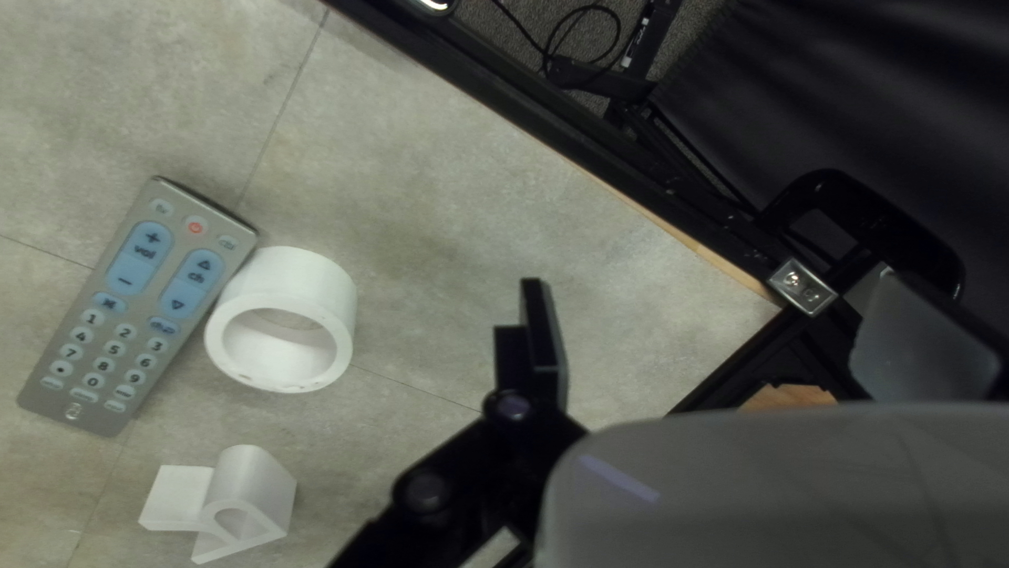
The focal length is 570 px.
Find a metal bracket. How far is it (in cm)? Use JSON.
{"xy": [803, 287], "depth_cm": 32.1}
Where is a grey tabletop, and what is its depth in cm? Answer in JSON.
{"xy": [420, 189], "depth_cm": 26.7}
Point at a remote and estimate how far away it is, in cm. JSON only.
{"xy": [101, 352], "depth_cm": 27.0}
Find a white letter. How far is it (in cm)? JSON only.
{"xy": [261, 488], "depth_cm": 34.2}
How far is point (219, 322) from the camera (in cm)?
25.3
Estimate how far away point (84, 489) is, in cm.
36.2
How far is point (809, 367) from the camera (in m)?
0.321
